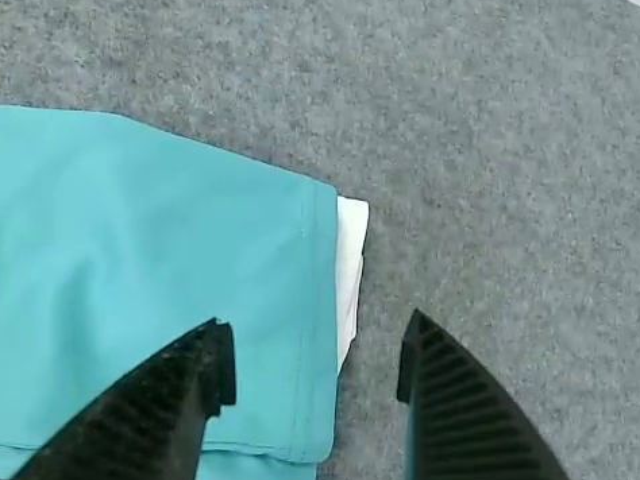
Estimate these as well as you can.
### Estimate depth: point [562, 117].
About 439 mm.

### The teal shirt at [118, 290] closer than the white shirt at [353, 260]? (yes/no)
yes

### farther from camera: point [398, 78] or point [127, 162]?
It would be point [398, 78].

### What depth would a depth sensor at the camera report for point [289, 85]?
Approximately 349 mm.

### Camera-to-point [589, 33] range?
I'd estimate 462 mm.

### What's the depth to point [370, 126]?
370 mm.

